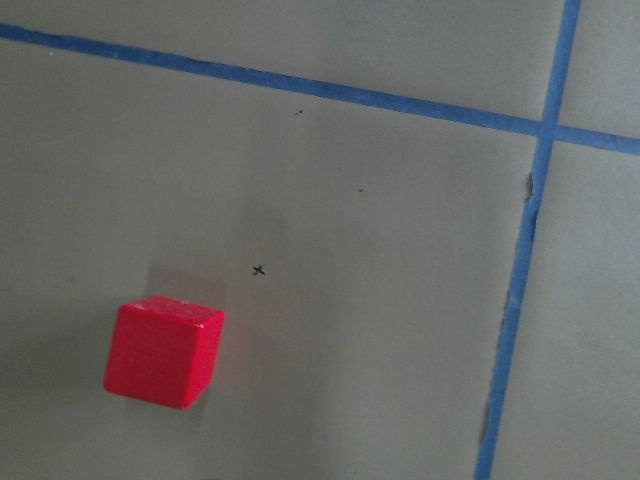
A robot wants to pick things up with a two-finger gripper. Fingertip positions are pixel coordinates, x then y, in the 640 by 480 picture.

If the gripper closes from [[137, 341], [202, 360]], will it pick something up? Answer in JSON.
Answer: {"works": false, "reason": "too_narrow"}

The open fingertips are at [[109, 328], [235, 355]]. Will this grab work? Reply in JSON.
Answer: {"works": true}

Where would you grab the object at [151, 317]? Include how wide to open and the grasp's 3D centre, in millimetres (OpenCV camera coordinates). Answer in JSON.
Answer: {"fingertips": [[165, 410], [173, 277]], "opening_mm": 82, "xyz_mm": [-93, 65, 285]}

